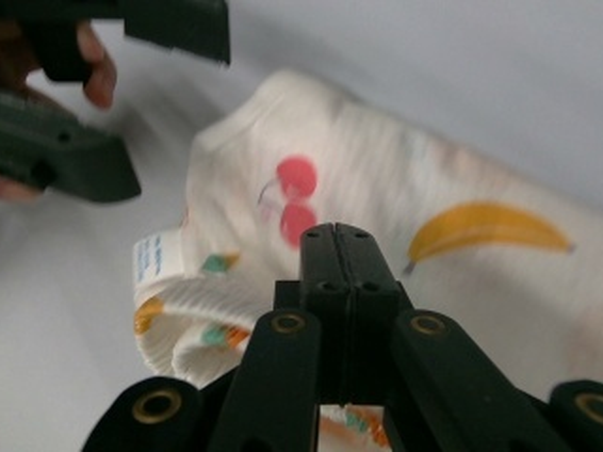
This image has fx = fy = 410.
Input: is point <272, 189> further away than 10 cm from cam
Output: Yes.
